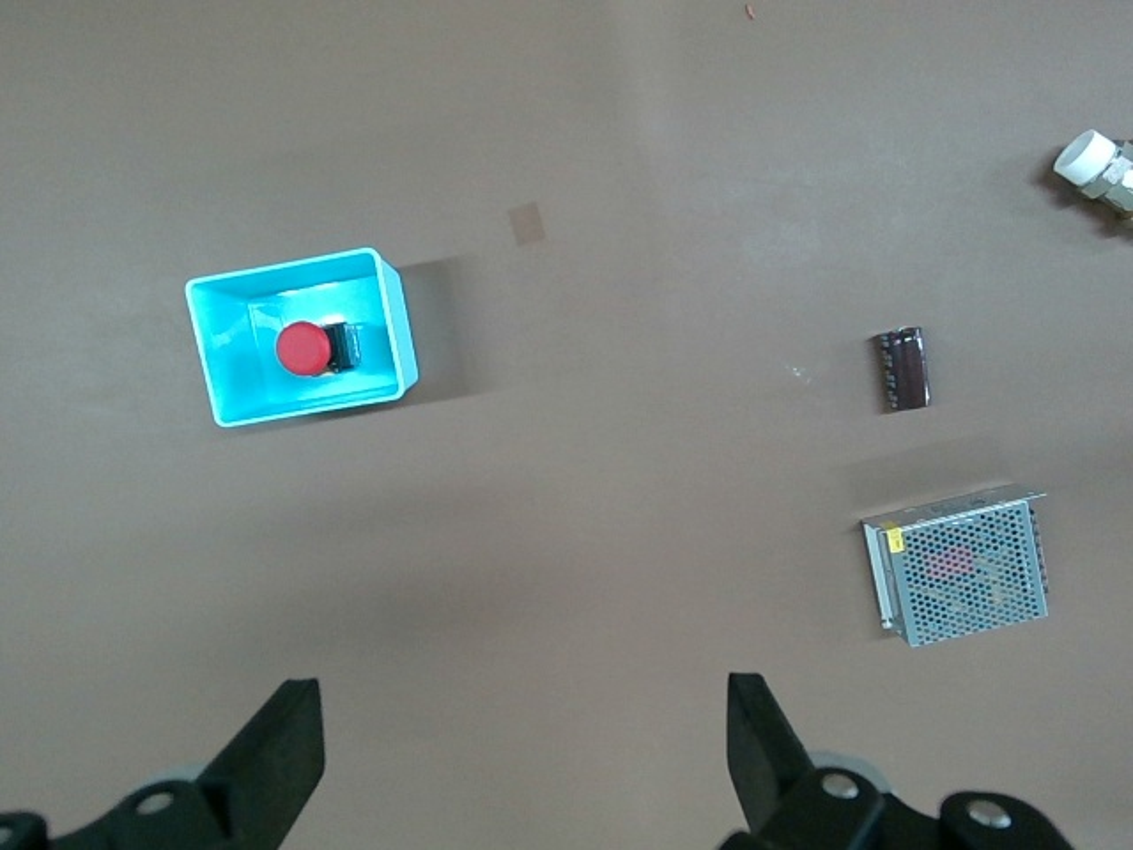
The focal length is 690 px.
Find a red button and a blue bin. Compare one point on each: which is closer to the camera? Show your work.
Red button: pixel (305, 344), depth ≈ 48.0 cm
Blue bin: pixel (241, 310), depth ≈ 55.1 cm
Comparison: 48.0 < 55.1
Closer: red button
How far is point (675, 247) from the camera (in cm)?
54.2
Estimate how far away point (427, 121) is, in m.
0.536
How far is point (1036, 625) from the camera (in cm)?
57.2
